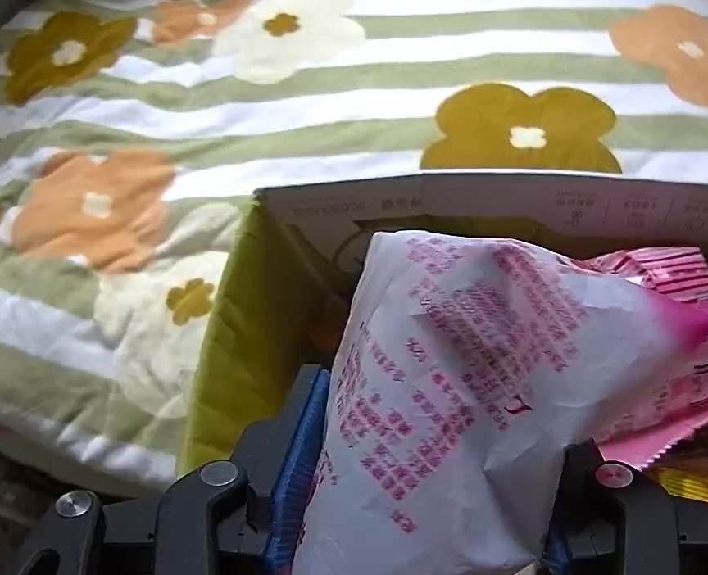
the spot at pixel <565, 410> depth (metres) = 0.077
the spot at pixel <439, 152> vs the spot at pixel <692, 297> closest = spot at pixel <692, 297>
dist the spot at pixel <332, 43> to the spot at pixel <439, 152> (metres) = 0.346
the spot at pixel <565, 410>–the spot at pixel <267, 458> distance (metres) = 0.055
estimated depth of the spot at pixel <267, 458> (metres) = 0.092
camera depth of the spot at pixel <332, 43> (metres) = 0.828
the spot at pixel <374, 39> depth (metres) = 0.817
